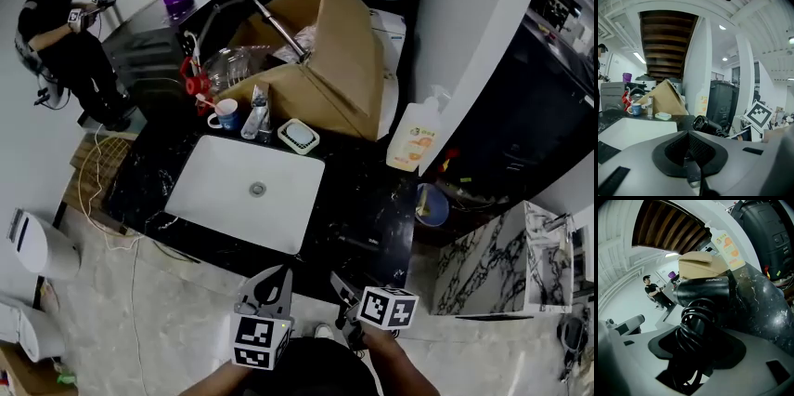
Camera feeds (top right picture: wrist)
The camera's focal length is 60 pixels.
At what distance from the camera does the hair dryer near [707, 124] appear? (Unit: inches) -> The depth is 7.9 inches.
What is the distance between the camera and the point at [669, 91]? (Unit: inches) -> Somewhere near 18.6 inches.
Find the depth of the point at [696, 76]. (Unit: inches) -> I'd estimate 45.5 inches.
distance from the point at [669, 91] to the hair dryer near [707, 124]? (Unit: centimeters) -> 39.8 centimeters
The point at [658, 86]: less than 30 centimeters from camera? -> No
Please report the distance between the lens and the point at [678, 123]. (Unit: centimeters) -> Around 40.6 centimeters.
